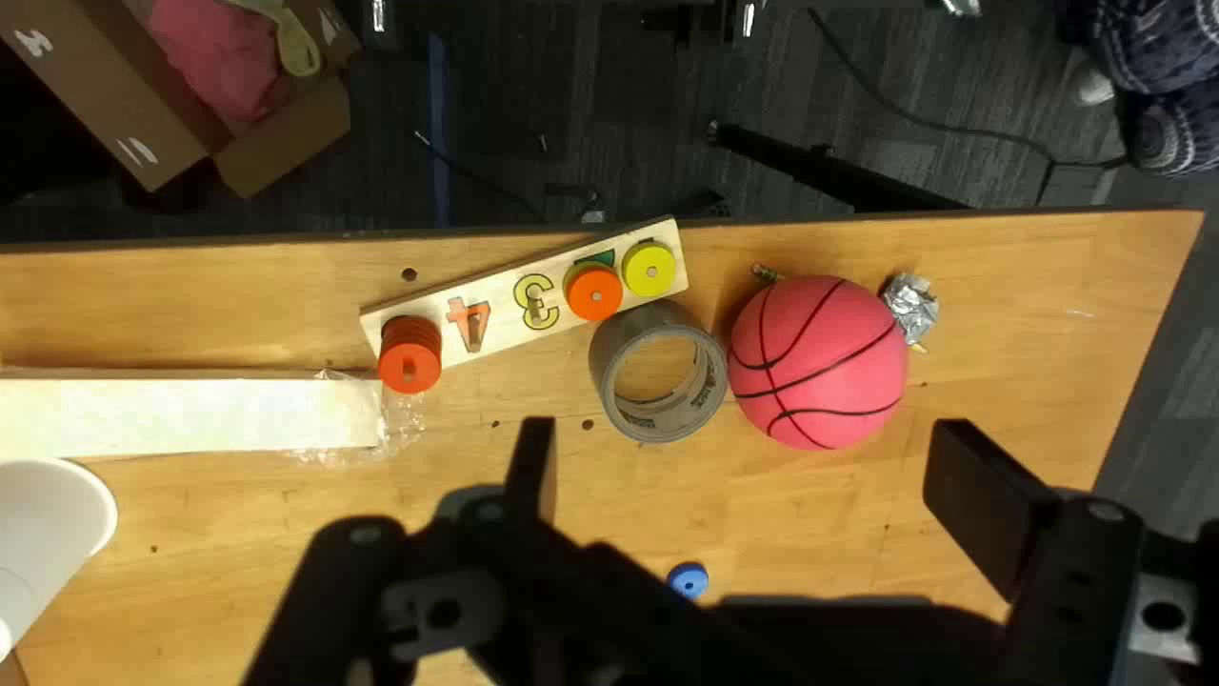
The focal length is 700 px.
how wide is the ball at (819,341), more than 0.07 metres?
Yes.
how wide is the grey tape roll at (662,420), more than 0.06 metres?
Yes.
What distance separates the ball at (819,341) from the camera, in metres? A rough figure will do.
0.44 metres.
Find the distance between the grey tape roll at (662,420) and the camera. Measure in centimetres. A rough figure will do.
52 centimetres.
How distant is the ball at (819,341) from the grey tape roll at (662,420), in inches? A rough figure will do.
5 inches.
